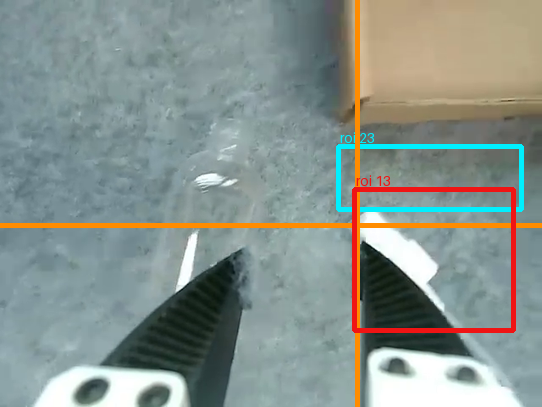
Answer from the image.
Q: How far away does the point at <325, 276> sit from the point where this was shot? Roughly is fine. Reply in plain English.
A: Around 19 centimetres.
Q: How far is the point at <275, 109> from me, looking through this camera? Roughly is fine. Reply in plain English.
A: Looks like 19 centimetres.
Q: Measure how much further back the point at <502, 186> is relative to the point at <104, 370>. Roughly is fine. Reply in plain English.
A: Estimated 11 centimetres.
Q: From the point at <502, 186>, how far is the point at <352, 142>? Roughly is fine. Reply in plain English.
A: Around 8 centimetres, point to point.
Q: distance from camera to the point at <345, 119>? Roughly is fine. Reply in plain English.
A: 18 centimetres or so.
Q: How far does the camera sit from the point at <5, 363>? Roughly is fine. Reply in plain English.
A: It's about 19 centimetres away.
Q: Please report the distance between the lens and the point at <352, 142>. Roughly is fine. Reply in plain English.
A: Depth: 19 centimetres.
